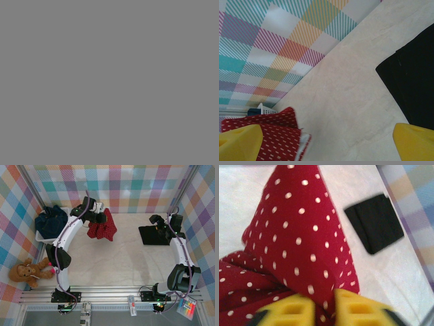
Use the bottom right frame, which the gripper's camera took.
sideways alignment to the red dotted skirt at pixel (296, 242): 2 cm left
